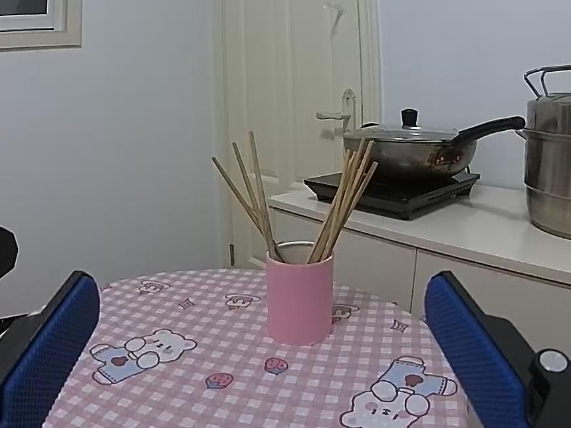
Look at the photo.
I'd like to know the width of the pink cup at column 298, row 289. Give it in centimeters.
approximately 7.6 cm
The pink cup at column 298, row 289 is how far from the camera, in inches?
approximately 17.5 in
